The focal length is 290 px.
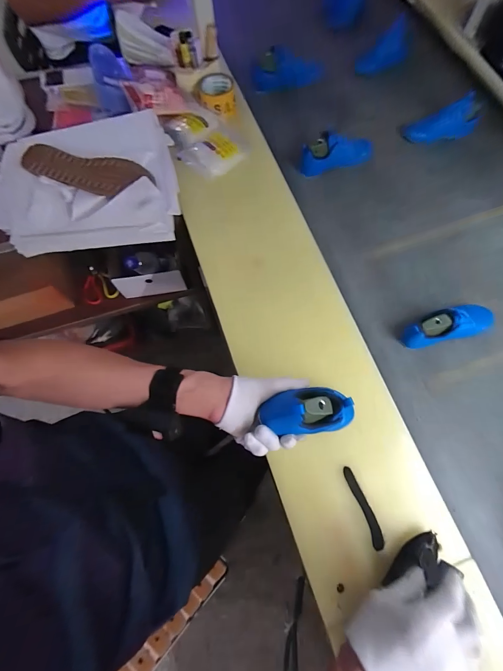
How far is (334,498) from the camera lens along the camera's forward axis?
1.579 feet

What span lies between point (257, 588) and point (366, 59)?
182.4 centimetres

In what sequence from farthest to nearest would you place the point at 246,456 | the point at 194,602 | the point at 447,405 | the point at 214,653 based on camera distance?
the point at 214,653 > the point at 246,456 > the point at 447,405 > the point at 194,602

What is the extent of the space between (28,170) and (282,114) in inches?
30.44

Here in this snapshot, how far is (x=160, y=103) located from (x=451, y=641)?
1.13 metres

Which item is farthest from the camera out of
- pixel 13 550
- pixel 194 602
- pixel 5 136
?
pixel 5 136

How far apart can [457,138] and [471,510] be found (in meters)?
1.00

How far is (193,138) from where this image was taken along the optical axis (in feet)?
2.66

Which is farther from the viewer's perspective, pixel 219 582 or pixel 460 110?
pixel 460 110

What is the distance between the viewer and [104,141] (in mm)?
818

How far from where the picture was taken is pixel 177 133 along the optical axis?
2.684 feet

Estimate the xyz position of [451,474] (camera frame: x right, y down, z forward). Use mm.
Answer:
(402, 281, 536)

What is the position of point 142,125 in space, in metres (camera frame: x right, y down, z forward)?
(-0.263, -0.512, 0.805)

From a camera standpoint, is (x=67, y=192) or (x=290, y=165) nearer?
(x=67, y=192)

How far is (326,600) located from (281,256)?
64.4cm

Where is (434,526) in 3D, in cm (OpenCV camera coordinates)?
(29.8, 31.2, 43.0)

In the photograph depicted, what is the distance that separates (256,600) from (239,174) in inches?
53.14

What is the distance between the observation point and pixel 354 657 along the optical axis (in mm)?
252

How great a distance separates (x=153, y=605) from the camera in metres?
0.37

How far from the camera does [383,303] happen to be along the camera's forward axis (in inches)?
27.60

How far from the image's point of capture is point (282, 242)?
0.68 metres

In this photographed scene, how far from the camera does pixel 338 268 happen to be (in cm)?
74.5

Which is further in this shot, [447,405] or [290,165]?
[290,165]
